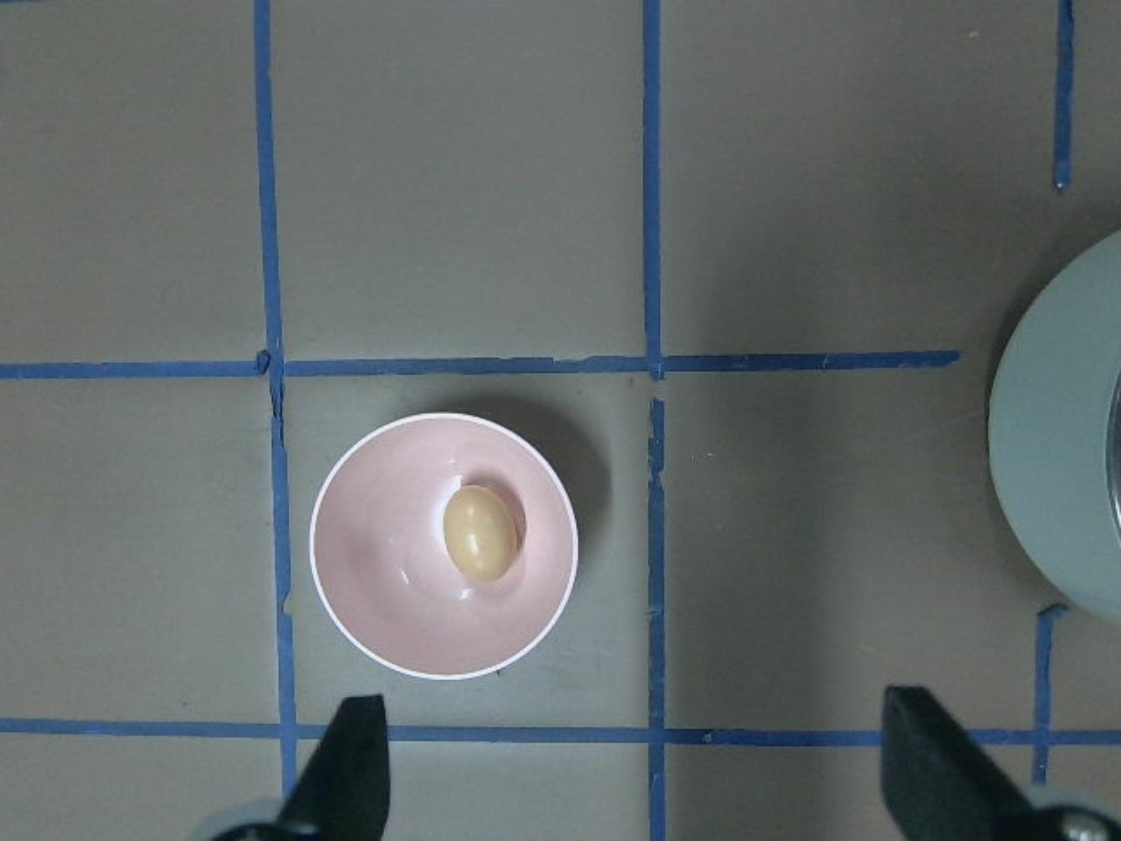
Prompt: Quick one: depth of the small tan-brown oval egg? Reply in plain English.
Response: The picture puts the small tan-brown oval egg at a depth of 48.0cm.

Prompt: Determine the physical width of the small tan-brown oval egg. Reply in plain English.
Response: The small tan-brown oval egg is roughly 4.3cm across.

Prompt: How wide is the pink bowl, so I know how far to open the claw? Reply in plain English.
Response: The width across the pink bowl works out to 15.0cm.

